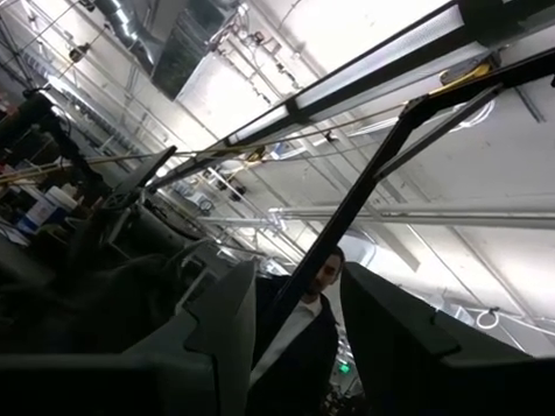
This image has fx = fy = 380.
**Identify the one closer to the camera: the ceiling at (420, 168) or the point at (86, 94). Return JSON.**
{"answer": "ceiling at (420, 168)"}

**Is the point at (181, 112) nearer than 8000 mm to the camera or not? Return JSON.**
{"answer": true}

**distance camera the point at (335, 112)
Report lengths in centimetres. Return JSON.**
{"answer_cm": 207.5}

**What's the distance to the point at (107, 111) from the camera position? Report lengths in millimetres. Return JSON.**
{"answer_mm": 5884}

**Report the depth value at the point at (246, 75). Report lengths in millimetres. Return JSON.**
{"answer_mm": 3526}

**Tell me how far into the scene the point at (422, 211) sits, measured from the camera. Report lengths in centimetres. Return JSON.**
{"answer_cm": 360.6}

